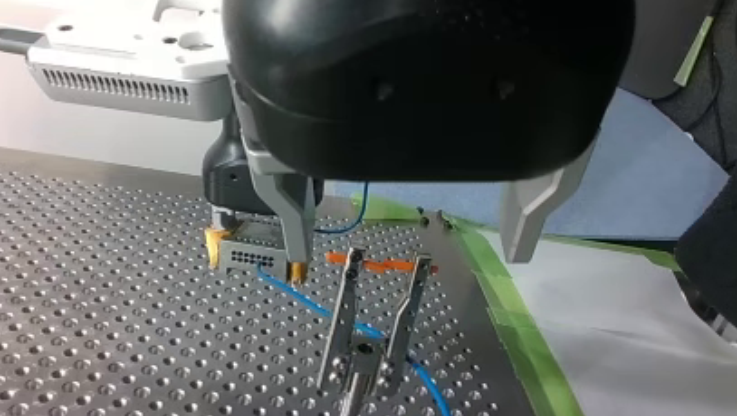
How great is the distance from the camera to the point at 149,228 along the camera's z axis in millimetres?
510

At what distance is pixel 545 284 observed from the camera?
585mm

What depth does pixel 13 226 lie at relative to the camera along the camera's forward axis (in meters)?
0.467

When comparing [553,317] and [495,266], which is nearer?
[553,317]

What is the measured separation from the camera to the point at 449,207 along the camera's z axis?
739 millimetres

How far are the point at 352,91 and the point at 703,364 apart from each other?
0.589 m

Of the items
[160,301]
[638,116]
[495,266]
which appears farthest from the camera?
[638,116]

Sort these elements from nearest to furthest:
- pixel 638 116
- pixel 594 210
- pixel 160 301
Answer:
pixel 160 301 < pixel 594 210 < pixel 638 116

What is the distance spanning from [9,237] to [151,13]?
0.305 meters

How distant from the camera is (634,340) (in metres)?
0.532

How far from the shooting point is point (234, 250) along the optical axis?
1.136 feet

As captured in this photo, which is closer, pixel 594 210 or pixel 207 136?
pixel 594 210

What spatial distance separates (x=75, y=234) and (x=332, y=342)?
36.2 cm

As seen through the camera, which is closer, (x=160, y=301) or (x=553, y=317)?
(x=160, y=301)

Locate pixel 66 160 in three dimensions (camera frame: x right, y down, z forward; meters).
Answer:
(-0.335, -0.053, 0.614)

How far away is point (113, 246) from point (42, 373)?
0.521 feet

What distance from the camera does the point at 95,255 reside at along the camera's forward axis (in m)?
0.453

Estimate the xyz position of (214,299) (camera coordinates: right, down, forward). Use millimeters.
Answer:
(-121, 72, 431)

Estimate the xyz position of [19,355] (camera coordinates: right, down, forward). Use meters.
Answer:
(-0.214, 0.091, 0.336)

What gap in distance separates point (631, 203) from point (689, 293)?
0.173m

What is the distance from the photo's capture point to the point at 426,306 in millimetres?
491

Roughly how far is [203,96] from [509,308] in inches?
14.69

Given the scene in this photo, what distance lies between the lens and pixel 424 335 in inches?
17.50
